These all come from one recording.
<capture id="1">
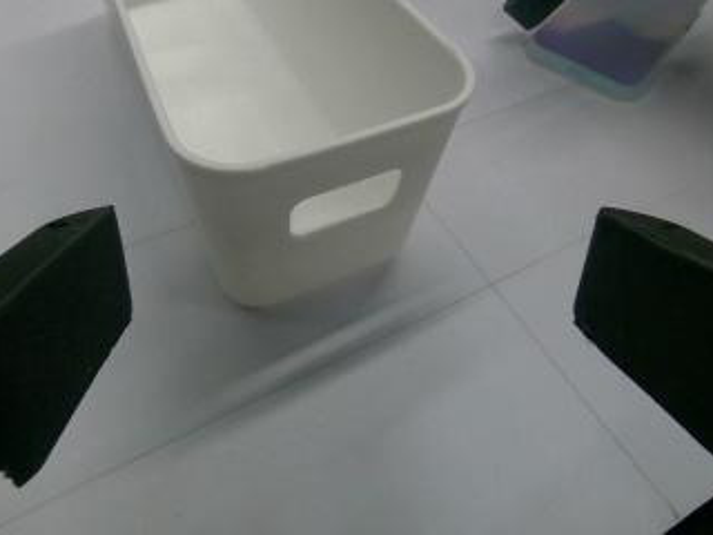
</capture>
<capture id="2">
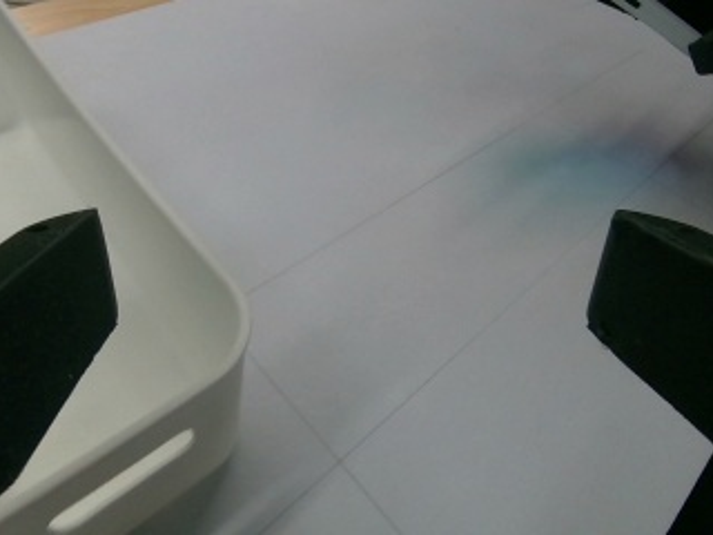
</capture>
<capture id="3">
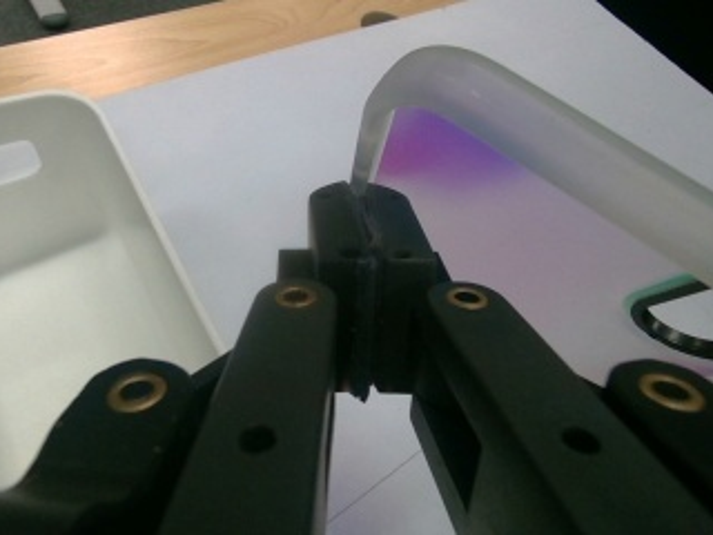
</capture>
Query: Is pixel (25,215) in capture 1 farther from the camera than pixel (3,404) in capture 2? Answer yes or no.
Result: Yes
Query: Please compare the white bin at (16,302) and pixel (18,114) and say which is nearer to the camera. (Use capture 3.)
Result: Pixel (18,114)
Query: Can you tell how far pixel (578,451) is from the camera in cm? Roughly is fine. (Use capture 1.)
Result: 19 cm
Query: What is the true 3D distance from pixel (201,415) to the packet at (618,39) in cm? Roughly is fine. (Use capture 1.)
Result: 34 cm
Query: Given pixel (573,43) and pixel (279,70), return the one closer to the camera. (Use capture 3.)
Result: Pixel (279,70)
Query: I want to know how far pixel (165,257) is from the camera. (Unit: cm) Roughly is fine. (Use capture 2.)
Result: 18 cm
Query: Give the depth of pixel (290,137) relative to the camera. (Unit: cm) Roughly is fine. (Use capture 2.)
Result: 33 cm
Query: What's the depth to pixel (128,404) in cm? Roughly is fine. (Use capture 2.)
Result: 20 cm
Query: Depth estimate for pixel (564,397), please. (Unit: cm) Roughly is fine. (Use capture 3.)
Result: 6 cm
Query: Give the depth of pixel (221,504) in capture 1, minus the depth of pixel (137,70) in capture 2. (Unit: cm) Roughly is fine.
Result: -19 cm
